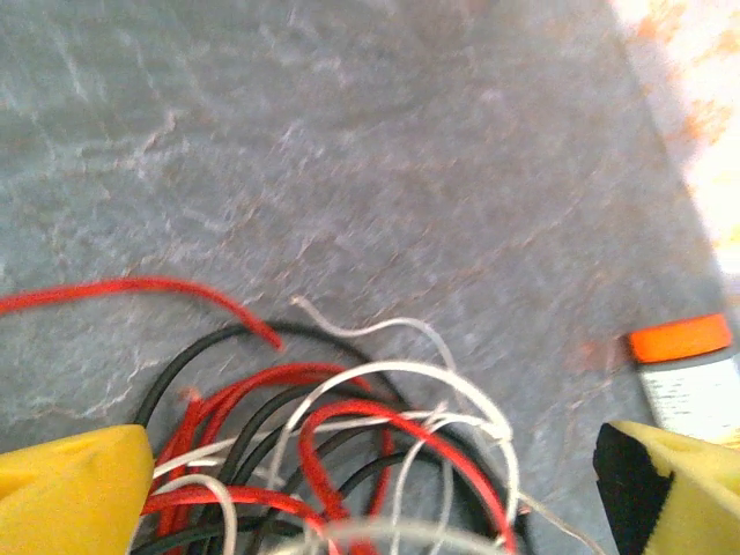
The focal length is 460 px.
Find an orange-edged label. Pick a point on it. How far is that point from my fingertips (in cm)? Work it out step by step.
Where the fingertips would meet: at (370, 446), depth ≈ 9.4 cm
Orange-edged label: at (705, 334), depth ≈ 26.4 cm
Forward = object depth - fingertip depth = 26.4 - 9.4 = 17.0 cm
Right of the fingertips ≈ 19.9 cm
Down from the fingertips ≈ -0.2 cm
Total distance = sqrt(forward^2 + right^2 + down^2) = sqrt(17.0^2 + 19.9^2 + (-0.2)^2) = 26.2 cm
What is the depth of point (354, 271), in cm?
17.3
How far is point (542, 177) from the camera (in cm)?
29.7
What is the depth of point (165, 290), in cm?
12.7
